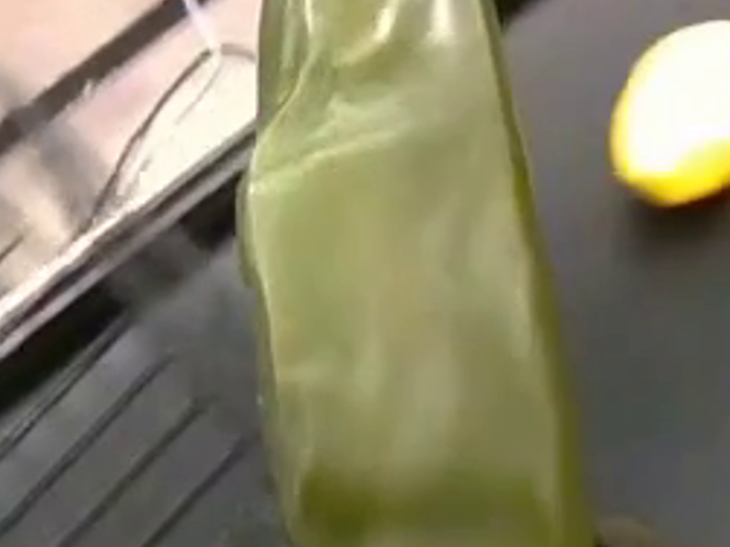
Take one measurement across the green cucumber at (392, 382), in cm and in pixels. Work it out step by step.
Physical size ≈ 2.8 cm
Edge pixels: (263, 403), (559, 356)
Size in pixels = sqrt((559 - 263)^2 + (403 - 356)^2) = 300 px
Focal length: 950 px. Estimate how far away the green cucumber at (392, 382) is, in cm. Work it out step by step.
Distance from the camera = focal length * physical size / size in pixels = 950 * 2.8 / 300 = 8.9 cm
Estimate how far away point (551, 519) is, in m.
0.09
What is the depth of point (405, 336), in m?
0.09
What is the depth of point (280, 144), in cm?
9.2
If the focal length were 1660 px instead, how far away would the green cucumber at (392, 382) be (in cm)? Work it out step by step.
Distance from the camera = focal length * physical size / size in pixels = 1660 * 2.8 / 300 = 15.5 cm
